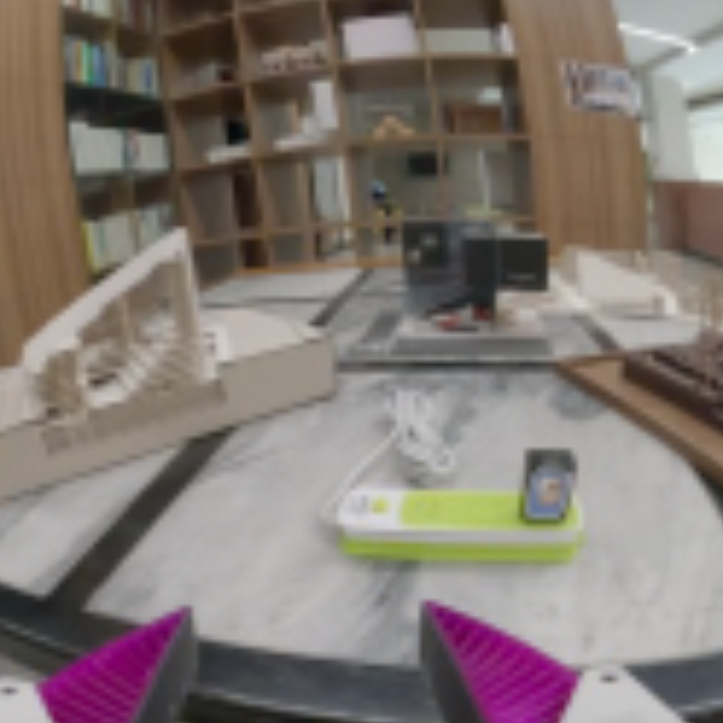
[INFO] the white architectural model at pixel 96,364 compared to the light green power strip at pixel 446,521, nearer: the light green power strip
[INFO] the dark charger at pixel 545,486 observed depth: 35.3 cm
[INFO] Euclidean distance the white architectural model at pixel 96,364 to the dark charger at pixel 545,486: 58.2 cm
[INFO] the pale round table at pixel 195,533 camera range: 42.0 cm
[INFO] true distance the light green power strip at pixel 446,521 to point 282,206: 329.0 cm
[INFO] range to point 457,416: 62.7 cm
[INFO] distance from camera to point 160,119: 292.9 cm
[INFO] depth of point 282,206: 338.5 cm
